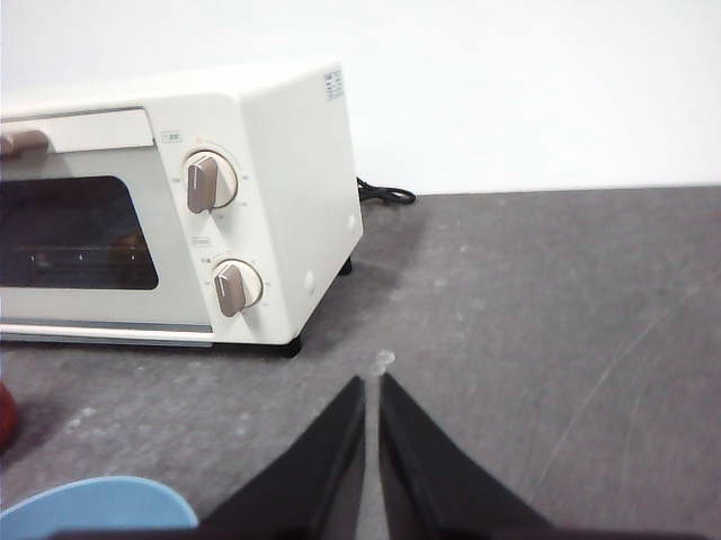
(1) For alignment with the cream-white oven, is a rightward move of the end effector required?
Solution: No.
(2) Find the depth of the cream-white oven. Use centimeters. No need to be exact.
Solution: About 34 cm.
